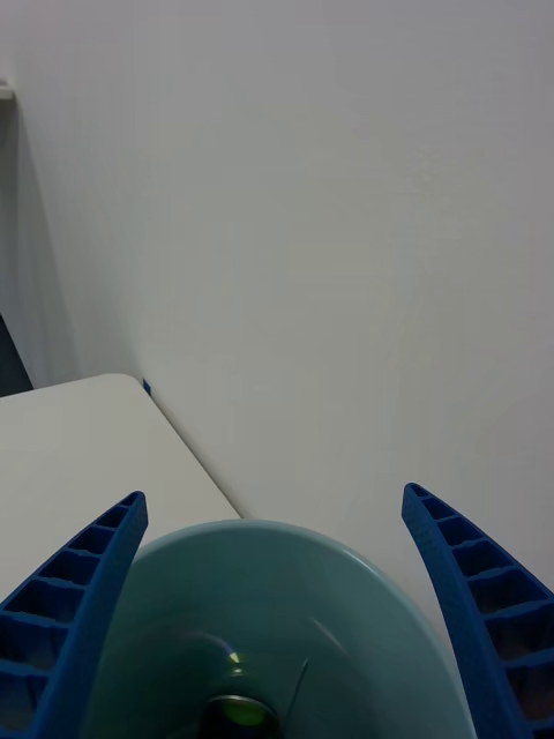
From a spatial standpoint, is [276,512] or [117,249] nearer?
[276,512]

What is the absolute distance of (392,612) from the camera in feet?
0.684

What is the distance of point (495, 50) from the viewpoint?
0.216 metres

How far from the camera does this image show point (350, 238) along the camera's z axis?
31.4 cm

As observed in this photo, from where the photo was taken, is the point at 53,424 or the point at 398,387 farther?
the point at 53,424

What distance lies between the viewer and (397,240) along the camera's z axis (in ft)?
0.930

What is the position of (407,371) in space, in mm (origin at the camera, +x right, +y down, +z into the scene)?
(90, -1, 300)

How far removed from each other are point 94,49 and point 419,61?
0.522 m

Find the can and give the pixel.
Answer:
(238, 709)

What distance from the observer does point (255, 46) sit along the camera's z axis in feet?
1.132

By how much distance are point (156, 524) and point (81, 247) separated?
0.563 meters

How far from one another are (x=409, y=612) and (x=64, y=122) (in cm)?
85.2

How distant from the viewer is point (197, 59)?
0.407 metres

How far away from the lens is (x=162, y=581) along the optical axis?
8.80 inches

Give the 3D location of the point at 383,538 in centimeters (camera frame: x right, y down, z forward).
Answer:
(8.7, 12.9, 35.2)

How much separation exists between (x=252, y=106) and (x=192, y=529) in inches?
12.75

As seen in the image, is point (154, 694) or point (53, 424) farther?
point (53, 424)

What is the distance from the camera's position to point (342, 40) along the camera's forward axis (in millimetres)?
283
